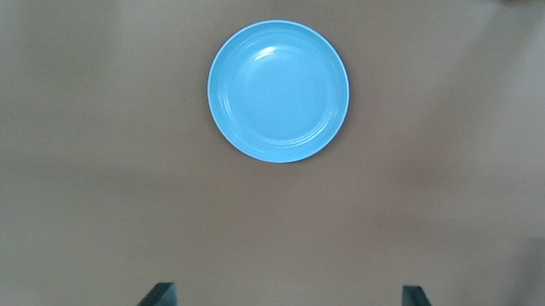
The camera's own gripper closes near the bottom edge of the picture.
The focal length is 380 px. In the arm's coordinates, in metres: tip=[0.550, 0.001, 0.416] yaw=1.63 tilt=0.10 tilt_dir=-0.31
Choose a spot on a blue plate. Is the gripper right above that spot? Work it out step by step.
Blue plate: at (277, 79)
Spot straight below the gripper: (317, 139)
Error right in the picture ≈ -0.057 m
Error up in the picture ≈ 0.087 m
Picture right, in the arm's axes = (cos(yaw), sin(yaw)) = (cos(1.63), sin(1.63)) = (-0.059, 0.998)
Picture up, in the arm's axes = (-sin(yaw), cos(yaw)) = (-0.998, -0.059)
Move = error right × picture right + error up × picture up = -0.057 × (-0.059, 0.998) + 0.087 × (-0.998, -0.059) = (-0.083, -0.062) m
New position = tip + move = (0.550, 0.001) + (-0.083, -0.062) = (0.467, -0.061) m
Distance to move = √((-0.083)² + (-0.062)²) = 0.104 m
Lined up (within 0.02 m)? 0.104 ≥ 0.02, so no
